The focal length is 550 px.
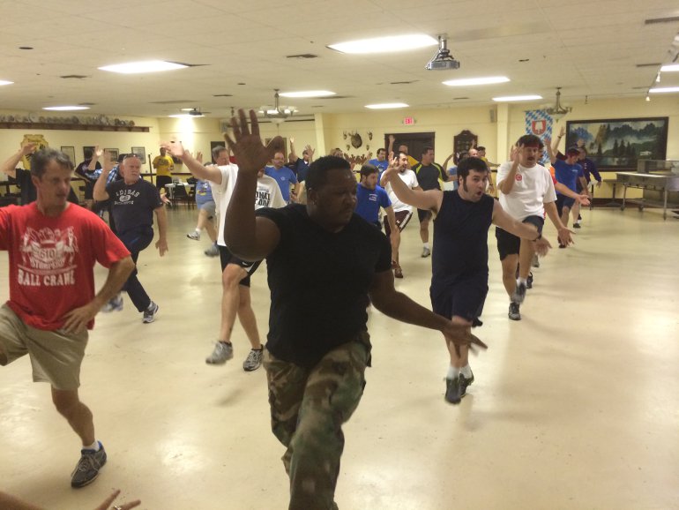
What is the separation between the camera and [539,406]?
11.1 feet

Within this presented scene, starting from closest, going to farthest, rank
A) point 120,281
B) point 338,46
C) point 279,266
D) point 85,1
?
point 279,266 < point 120,281 < point 85,1 < point 338,46

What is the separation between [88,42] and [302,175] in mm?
4618

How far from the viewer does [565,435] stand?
9.91 ft

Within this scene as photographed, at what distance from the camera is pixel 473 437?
9.93 ft

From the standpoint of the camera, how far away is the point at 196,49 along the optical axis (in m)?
6.95

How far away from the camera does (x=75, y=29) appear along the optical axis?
225 inches

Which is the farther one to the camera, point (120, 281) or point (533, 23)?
point (533, 23)

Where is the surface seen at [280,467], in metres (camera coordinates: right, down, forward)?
(-0.30, 1.07, 2.76)

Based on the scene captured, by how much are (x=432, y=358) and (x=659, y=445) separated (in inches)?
66.1

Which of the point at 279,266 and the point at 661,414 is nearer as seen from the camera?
the point at 279,266

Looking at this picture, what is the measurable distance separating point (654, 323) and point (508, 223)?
8.57ft

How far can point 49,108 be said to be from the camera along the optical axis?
15.4 metres

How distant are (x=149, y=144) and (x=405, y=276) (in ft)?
50.7

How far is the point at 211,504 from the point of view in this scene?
8.13 ft

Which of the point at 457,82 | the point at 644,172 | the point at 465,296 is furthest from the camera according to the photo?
the point at 644,172

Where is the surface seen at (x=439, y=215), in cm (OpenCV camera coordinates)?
(61, -24, 335)

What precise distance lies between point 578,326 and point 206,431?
3.47 m

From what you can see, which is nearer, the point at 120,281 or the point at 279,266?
the point at 279,266

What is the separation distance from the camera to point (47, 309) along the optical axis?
2479 mm

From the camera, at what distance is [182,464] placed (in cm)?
280

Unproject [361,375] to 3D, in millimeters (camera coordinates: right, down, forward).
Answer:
(74, 414, 1875)

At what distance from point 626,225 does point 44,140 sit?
16.0 metres
